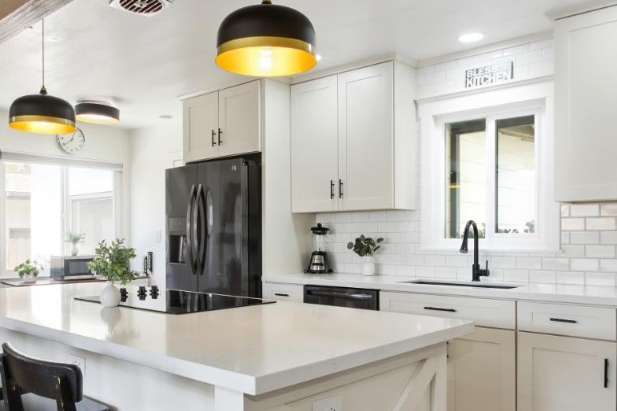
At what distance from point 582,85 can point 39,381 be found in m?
3.14

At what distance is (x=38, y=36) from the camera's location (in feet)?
11.8

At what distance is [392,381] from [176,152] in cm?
495

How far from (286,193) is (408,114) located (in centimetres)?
109

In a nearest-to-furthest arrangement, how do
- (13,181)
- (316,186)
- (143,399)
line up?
(143,399), (316,186), (13,181)

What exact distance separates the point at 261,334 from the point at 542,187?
270 centimetres

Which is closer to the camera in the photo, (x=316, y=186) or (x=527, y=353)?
(x=527, y=353)

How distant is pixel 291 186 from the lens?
15.3 feet

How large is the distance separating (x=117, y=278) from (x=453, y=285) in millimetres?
2121

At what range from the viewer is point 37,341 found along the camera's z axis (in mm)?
2403

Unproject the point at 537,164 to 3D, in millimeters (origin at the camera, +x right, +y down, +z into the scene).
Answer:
(1462, -250, 3953)

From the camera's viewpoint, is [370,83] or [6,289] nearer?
[6,289]

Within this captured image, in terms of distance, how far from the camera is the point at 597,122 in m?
3.32

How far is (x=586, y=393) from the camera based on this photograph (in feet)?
9.75

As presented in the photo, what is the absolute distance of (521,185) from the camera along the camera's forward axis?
402cm

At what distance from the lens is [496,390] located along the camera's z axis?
3.25 m

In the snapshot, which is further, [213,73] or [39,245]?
[39,245]

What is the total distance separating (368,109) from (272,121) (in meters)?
0.76

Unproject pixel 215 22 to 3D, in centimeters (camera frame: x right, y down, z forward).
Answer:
(-57, -107, 350)

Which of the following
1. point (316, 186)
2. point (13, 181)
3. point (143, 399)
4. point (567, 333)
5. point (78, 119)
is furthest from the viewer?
point (13, 181)

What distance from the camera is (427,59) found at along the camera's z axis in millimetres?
4318

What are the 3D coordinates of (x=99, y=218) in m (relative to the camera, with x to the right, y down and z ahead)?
(-2.48, 0.16, 6.63)

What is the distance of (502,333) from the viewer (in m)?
3.24
